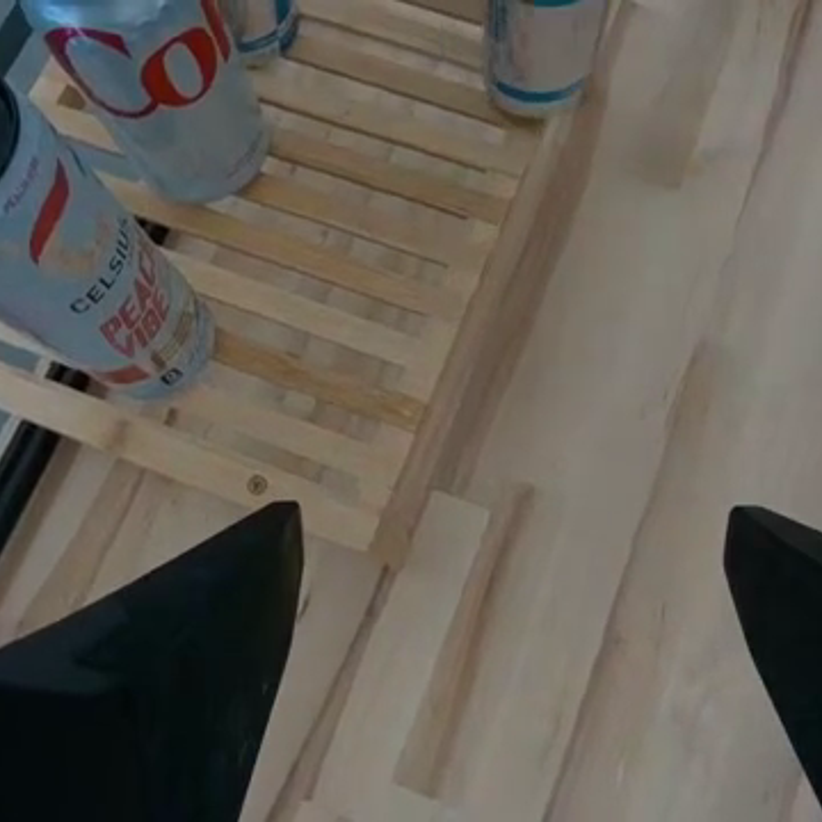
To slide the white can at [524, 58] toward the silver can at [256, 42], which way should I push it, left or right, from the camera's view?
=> left
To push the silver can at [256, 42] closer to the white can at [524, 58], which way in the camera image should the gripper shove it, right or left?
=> right
